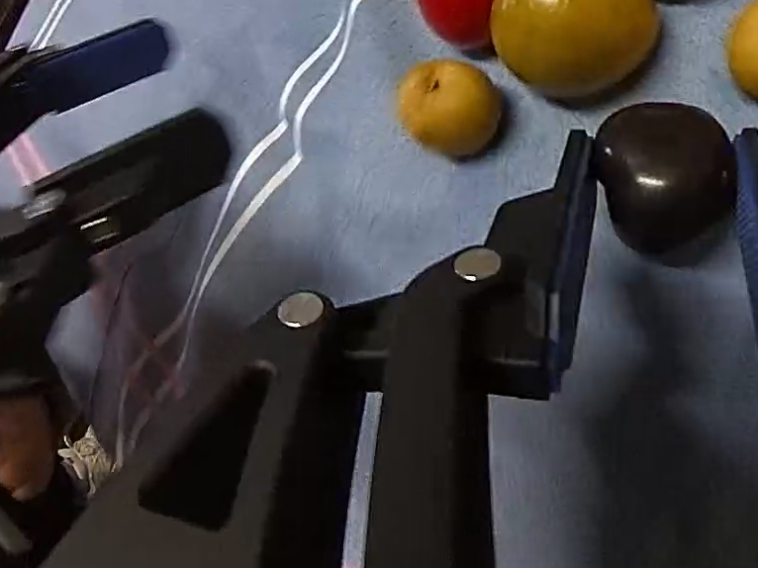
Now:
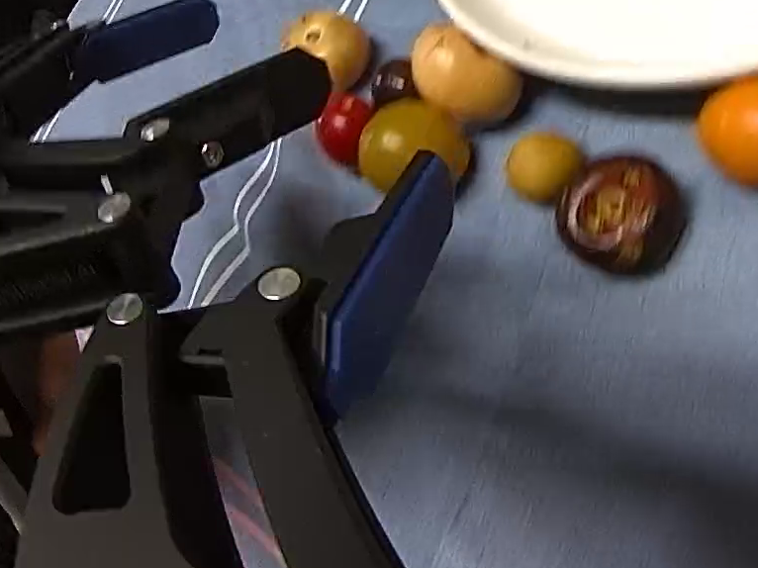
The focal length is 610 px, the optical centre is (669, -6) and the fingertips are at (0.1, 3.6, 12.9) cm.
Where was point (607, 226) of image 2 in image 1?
out of view
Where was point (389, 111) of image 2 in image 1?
out of view
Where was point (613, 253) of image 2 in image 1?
out of view
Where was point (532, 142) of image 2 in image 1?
out of view
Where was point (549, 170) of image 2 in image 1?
out of view
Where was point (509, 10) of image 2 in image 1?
out of view
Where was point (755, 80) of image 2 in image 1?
out of view
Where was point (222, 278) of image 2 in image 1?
[260, 196]
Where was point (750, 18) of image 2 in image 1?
out of view
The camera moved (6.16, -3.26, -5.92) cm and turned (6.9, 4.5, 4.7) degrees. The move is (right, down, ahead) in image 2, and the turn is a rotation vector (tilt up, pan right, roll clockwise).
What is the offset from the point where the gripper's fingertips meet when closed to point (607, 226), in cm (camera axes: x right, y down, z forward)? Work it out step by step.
In image 1: out of view, so can't triangulate
Depth ≈ 17.8 cm
Right of the camera ≈ -1.9 cm
Down from the camera ≈ 7.2 cm
From the fingertips = (right, down, depth) - fingertips = (-1.9, 7.2, 17.8) - (0.1, 3.6, 12.9) = (-2.0, 3.6, 4.9) cm
Would closing now pinch that exact spot? no
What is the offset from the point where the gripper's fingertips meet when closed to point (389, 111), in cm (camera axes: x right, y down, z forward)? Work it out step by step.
In image 1: out of view, so can't triangulate
Depth ≈ 20.5 cm
Right of the camera ≈ -10.3 cm
Down from the camera ≈ 4.3 cm
From the fingertips = (right, down, depth) - fingertips = (-10.3, 4.3, 20.5) - (0.1, 3.6, 12.9) = (-10.4, 0.7, 7.6) cm
Would closing now pinch that exact spot? no
